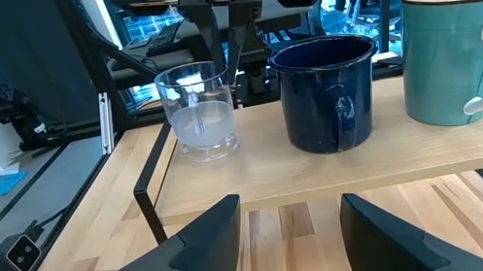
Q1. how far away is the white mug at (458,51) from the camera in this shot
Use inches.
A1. From the lens, the white mug at (458,51) is about 10.5 inches away.

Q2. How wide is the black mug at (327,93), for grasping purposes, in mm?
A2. The span of the black mug at (327,93) from edge to edge is 84 millimeters.

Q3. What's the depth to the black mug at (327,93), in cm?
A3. Along the camera's viewing axis, the black mug at (327,93) is 26.8 centimeters out.

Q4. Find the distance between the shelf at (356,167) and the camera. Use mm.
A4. The distance from the camera to the shelf at (356,167) is 286 millimeters.

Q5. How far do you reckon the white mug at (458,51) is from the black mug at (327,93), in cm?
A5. Measured point to point, the white mug at (458,51) and the black mug at (327,93) are 11.7 centimeters apart.

